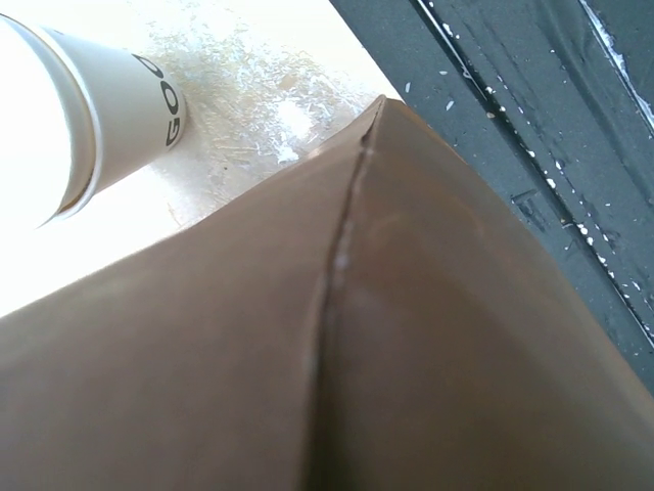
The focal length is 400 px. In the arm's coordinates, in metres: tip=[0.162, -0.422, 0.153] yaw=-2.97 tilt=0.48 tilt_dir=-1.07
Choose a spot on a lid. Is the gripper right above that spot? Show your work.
Lid: pixel (35, 135)
Where the gripper would land: (352, 208)
Offset right in the image ≈ -0.105 m
Offset up in the image ≈ 0.062 m
Image right, in the arm's axes = (cos(yaw), sin(yaw)) = (cos(-2.97), sin(-2.97)) = (-0.985, -0.171)
Image up, in the arm's axes = (-sin(yaw), cos(yaw)) = (0.171, -0.985)
Move = offset right × image right + offset up × image up = -0.105 × (-0.985, -0.171) + 0.062 × (0.171, -0.985) = (0.114, -0.043) m
New position = tip + move = (0.162, -0.422) + (0.114, -0.043) = (0.276, -0.465) m
Length of the move = √(0.114² + (-0.043)²) = 0.122 m
Lined up (within 0.02 m)? 0.122 ≥ 0.02, so no
